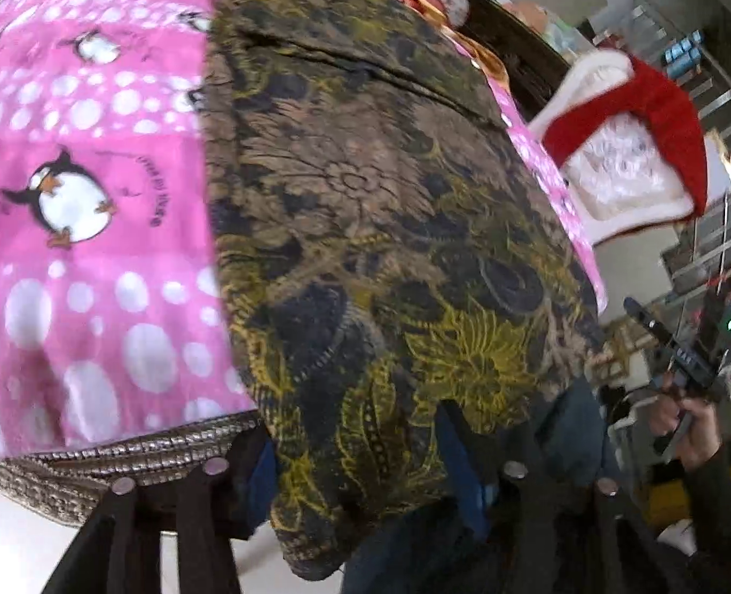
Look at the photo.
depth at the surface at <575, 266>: 30.7 cm
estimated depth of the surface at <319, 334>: 12.0 cm
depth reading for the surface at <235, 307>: 10.1 cm
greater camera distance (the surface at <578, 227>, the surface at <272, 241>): The surface at <578, 227>
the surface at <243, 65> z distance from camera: 16.7 cm
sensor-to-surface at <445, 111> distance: 31.4 cm
